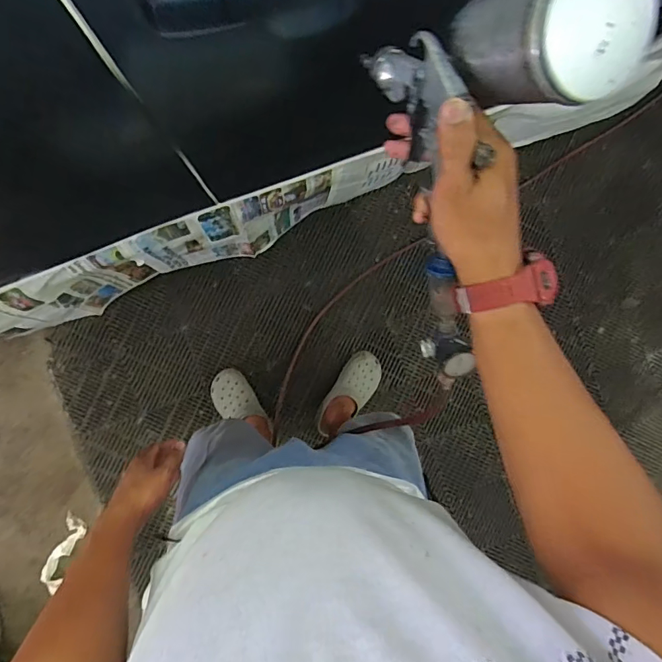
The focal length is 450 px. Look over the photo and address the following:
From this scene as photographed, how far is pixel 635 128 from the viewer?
1438 millimetres

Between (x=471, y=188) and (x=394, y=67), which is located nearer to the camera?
(x=471, y=188)

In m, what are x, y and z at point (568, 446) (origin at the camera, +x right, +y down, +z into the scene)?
(0.167, 0.081, 0.324)

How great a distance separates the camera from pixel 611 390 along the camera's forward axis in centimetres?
157.0

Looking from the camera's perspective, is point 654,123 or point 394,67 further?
point 654,123

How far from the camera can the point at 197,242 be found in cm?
111.6

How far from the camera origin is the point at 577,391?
1.101ft

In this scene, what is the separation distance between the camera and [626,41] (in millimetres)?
259

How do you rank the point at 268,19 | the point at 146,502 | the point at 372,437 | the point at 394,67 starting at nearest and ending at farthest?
the point at 394,67 → the point at 268,19 → the point at 146,502 → the point at 372,437

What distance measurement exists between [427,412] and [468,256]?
1198 millimetres

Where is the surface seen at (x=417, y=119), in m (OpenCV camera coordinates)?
(0.069, -0.169, 0.355)

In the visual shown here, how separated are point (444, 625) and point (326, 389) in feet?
3.806

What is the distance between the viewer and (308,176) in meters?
1.037

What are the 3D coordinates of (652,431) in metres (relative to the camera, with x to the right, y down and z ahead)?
(1.085, 0.336, 1.560)

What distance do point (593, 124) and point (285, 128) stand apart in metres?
1.122

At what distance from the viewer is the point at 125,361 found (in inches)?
54.44

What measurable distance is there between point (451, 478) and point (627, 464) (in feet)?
4.006

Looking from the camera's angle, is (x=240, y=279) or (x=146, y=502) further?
(x=240, y=279)

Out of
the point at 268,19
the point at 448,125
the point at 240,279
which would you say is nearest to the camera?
the point at 448,125

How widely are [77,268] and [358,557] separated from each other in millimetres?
959

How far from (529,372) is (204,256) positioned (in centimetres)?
109.1

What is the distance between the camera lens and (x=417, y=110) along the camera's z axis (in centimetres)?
34.7

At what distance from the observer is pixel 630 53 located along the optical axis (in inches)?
10.45
